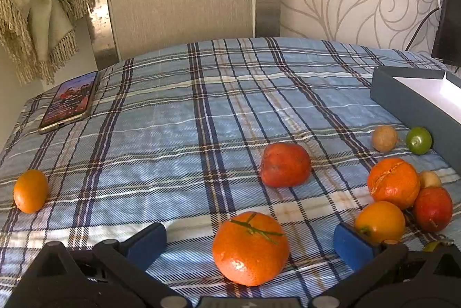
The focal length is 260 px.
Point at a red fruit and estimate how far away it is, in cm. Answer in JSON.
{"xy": [433, 208], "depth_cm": 13.4}
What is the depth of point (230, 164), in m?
0.200
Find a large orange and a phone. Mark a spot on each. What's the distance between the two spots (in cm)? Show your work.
Large orange: at (250, 248), depth: about 11.5 cm
Phone: at (69, 100), depth: about 29.2 cm
Difference across the image: about 28.8 cm
Depth difference = 29.2 - 11.5 = 17.7 cm
Total distance = sqrt(difference across the image^2 + depth difference^2) = sqrt(28.8^2 + 17.7^2) = 33.8 cm
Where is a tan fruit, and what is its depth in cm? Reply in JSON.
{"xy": [384, 138], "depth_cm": 20.3}
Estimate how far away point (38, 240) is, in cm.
13.8
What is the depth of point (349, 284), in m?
0.067
